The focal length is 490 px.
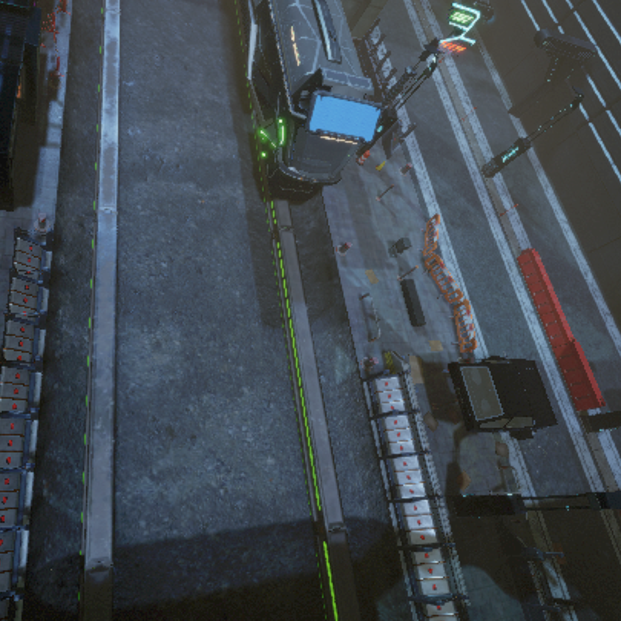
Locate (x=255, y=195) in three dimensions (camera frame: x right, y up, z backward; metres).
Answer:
(-2.29, 4.75, -19.42)

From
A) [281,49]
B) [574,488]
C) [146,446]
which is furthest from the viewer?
[574,488]

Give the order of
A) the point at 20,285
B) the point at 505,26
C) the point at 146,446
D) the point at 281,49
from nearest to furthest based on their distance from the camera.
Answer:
the point at 20,285
the point at 146,446
the point at 281,49
the point at 505,26

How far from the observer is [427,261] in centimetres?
2049

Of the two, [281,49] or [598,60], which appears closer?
[281,49]

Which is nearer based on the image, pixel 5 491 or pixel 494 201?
pixel 5 491

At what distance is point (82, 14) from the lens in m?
17.9

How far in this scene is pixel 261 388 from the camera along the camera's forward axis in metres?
16.7

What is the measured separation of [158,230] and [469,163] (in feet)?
54.0

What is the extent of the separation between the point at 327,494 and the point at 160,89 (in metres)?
16.5

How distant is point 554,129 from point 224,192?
19430mm

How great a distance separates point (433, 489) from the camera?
53.2 feet

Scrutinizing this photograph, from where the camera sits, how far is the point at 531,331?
2238cm

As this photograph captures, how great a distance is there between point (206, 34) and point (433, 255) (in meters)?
14.6

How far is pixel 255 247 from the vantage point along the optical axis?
729 inches

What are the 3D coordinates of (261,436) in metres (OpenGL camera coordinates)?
(-1.66, -3.85, -16.12)

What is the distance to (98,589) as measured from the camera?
12063mm

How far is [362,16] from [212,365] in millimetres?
17396

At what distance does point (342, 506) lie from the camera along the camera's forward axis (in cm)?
1654

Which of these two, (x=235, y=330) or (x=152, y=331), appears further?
(x=235, y=330)

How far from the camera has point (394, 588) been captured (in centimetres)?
1577

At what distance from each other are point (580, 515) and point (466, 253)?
10212 millimetres

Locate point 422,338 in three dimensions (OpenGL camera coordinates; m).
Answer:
(4.02, -0.86, -19.36)
